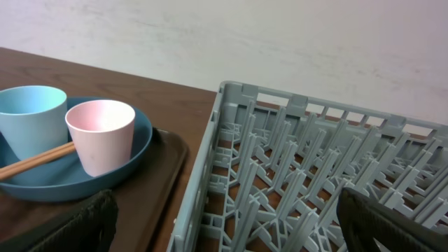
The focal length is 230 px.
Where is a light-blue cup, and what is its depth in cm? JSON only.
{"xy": [33, 104], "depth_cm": 29.5}
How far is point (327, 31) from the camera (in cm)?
51.0
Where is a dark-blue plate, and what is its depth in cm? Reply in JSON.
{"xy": [57, 172], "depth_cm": 28.7}
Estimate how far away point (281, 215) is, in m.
0.27
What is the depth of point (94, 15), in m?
0.55
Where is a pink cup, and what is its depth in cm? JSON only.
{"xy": [100, 119], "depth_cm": 30.2}
